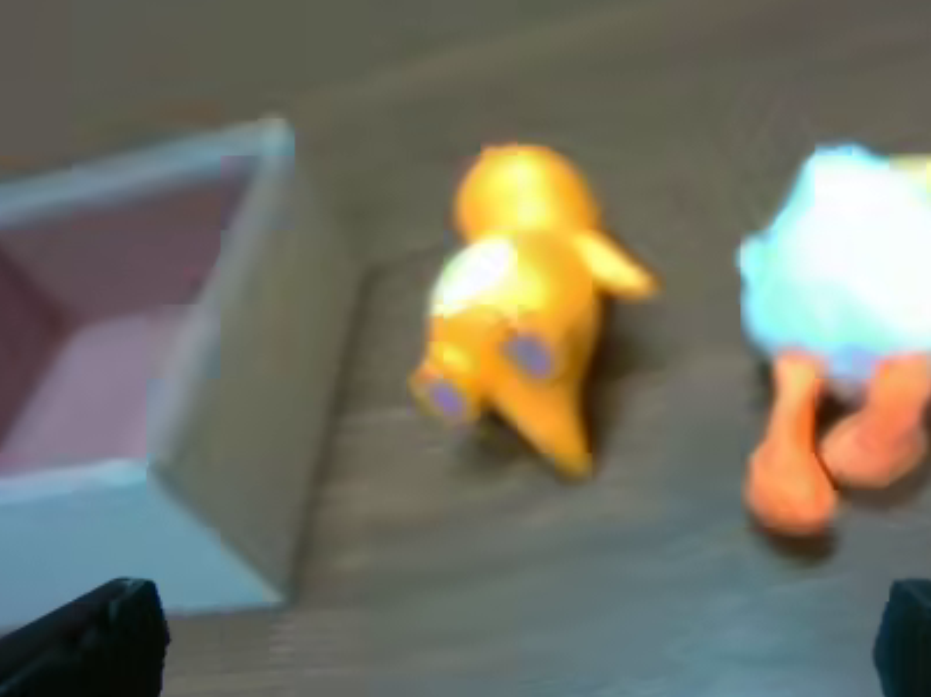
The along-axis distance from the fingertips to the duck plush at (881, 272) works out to 14.7 cm.
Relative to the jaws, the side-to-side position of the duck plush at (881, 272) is 11.2 cm right.
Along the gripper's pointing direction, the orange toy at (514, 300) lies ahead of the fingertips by 17.0 cm.
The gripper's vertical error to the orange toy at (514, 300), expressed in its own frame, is 2.2 cm down.
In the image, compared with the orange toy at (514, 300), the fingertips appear lower.
